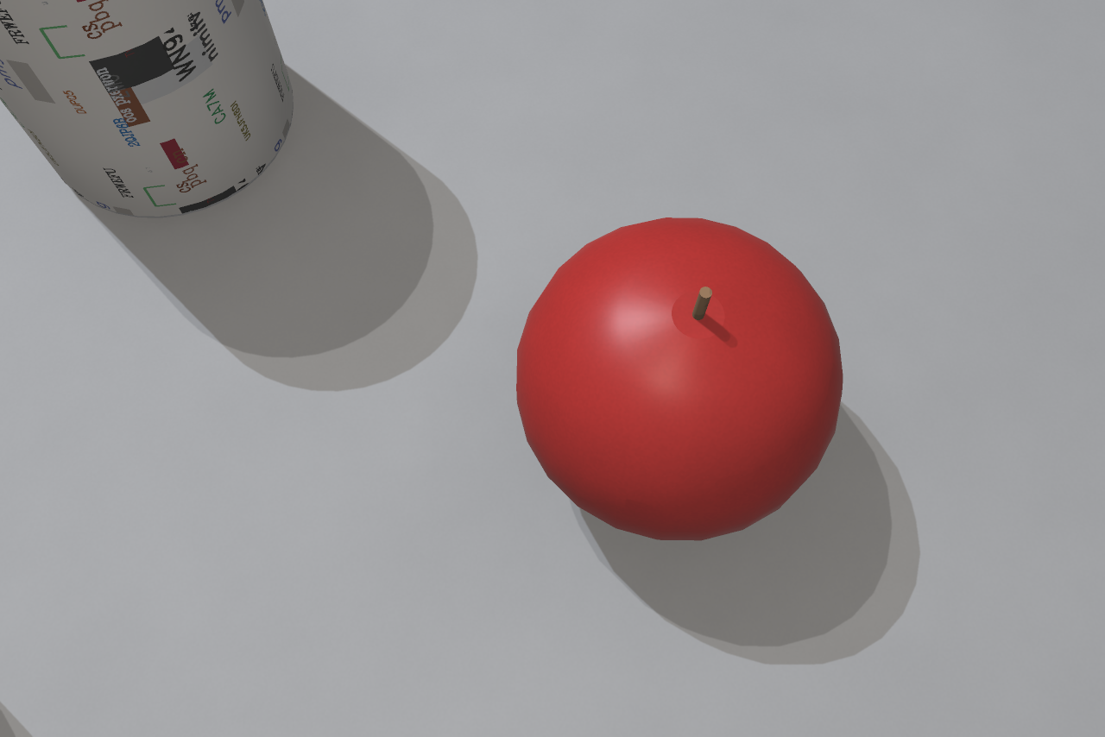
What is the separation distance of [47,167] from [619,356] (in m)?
0.198

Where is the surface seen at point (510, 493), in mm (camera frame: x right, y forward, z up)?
(-11, 266, -33)

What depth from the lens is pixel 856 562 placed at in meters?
0.260

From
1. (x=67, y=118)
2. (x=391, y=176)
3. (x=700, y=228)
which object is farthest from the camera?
(x=391, y=176)

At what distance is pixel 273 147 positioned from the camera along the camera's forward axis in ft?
0.971

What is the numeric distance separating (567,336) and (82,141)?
0.458ft

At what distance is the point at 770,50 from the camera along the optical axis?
0.323 metres

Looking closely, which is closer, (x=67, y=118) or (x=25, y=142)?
(x=67, y=118)

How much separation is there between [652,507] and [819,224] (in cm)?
12.4

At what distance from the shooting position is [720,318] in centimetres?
20.8

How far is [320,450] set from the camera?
269mm

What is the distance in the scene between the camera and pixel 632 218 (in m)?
0.298

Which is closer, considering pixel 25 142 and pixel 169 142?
pixel 169 142

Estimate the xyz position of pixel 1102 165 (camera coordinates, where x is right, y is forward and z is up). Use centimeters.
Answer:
(16.8, 30.8, 6.2)

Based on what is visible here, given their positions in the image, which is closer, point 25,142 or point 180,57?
point 180,57

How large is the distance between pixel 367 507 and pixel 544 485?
4.7 centimetres

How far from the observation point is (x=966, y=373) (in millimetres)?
281

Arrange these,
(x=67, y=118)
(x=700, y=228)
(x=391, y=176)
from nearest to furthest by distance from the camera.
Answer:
(x=700, y=228) → (x=67, y=118) → (x=391, y=176)

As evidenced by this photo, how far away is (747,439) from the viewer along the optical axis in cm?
20.7

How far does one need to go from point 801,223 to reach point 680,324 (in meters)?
0.108

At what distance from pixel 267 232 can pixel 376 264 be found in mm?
34

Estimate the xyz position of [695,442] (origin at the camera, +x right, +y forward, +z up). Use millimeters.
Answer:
(29, 205, -15)

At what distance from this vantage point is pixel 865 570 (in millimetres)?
259
